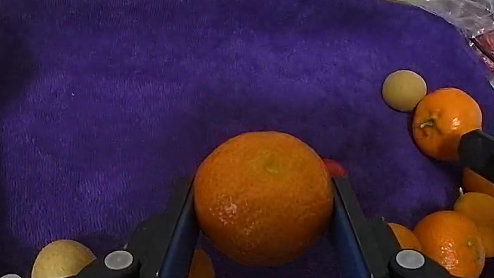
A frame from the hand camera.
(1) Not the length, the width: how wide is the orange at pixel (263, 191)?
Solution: About 3.9 centimeters
